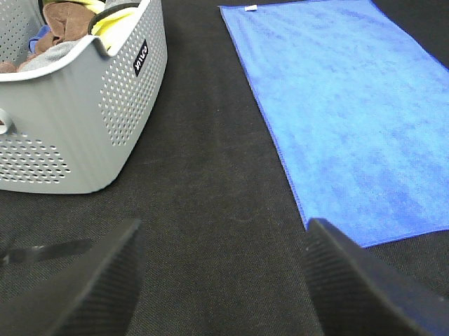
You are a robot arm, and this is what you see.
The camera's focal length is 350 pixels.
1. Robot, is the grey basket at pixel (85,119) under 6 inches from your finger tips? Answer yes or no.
no
